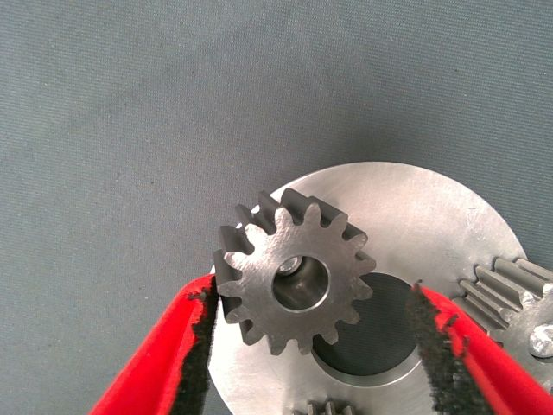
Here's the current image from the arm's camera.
From where the picture was taken, the plate at (x=416, y=207) is about 13 centimetres away.
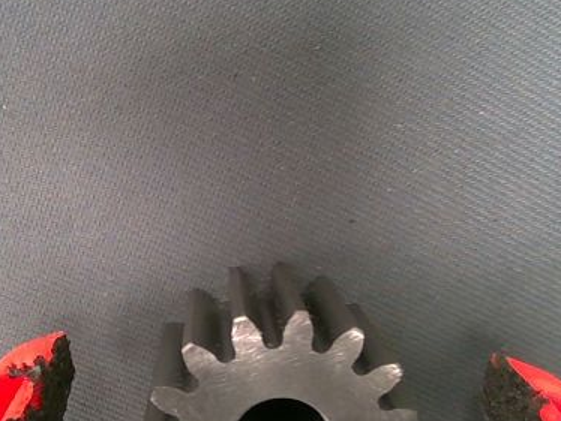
From where the picture was taken, the spot at pixel (x=17, y=411) is about 7 centimetres away.
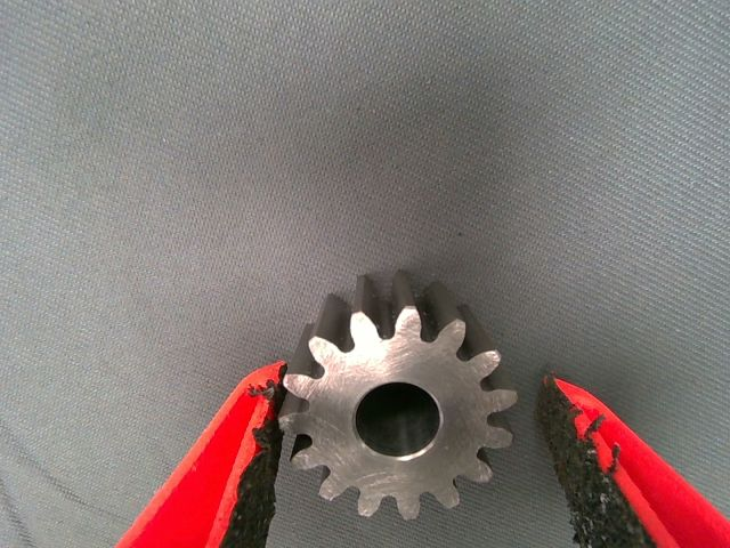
From where the picture was taken, the smaller gear at (x=395, y=411) is about 9 centimetres away.
